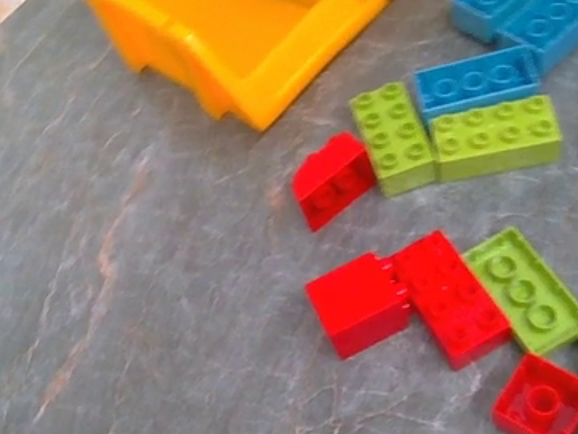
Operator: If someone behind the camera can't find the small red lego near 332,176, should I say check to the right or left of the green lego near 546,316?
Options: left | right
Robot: left
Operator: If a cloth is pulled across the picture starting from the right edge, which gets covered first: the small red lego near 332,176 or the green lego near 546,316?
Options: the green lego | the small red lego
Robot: the green lego
